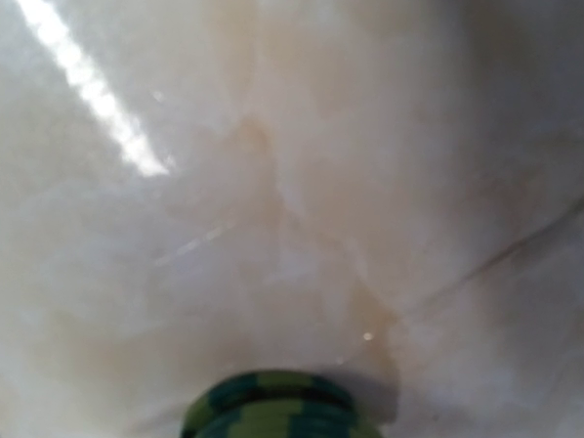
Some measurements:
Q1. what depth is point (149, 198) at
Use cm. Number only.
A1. 8.0

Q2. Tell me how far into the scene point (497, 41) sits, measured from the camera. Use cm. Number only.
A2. 7.3

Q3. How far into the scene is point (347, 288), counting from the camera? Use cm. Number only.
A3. 8.8

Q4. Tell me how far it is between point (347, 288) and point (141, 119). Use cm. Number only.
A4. 4.6

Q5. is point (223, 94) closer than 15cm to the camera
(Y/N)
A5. Y

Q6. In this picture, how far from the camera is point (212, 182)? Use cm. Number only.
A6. 8.0

